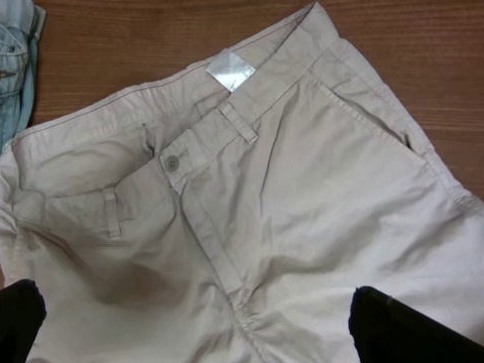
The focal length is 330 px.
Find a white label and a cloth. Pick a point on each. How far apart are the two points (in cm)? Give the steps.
White label: at (228, 67), depth: about 36.6 cm
Cloth: at (206, 206), depth: about 36.2 cm
Gap in the image plane: about 15.7 cm
Depth gap = 36.6 - 36.2 = 0.4 cm
Distance = sqrt(gap in the image plane^2 + depth gap^2) = sqrt(15.7^2 + 0.4^2) = 15.7 cm
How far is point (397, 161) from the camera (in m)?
0.364
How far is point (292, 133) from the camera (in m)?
0.364
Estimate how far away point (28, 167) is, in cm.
35.7
